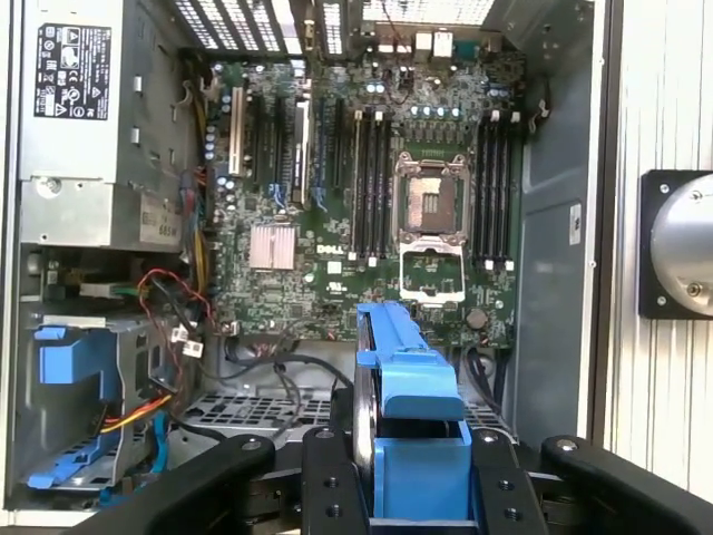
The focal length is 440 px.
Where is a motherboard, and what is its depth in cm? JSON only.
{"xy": [368, 213], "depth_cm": 44.1}
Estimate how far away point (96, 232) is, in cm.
29.7
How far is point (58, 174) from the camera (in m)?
0.295
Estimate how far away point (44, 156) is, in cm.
29.5
